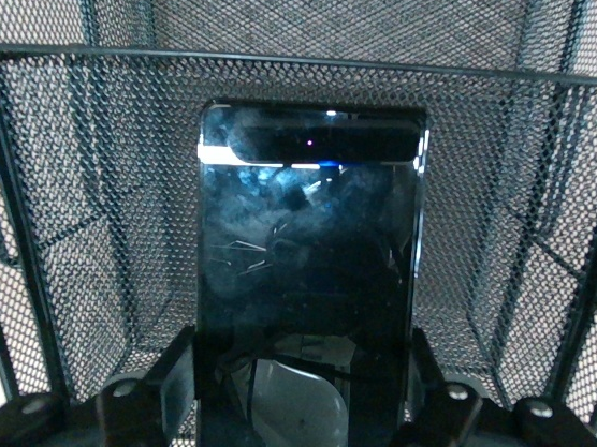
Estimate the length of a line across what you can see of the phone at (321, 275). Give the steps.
Real size ≈ 7.0 cm
Edges: (198, 272), (413, 278)
Apparent size = √((413 - 198)² + (278 - 272)²) = 215 px
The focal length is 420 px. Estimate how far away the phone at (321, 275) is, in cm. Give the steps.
Depth = focal length · real size / apparent size = 420 · 7.0 / 215 = 13.7 cm
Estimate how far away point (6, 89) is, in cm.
15.2
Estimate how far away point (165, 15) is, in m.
0.26
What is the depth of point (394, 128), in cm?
13.1
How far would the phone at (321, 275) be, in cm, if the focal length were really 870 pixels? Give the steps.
Depth = focal length · real size / apparent size = 870 · 7.0 / 215 = 28.3 cm
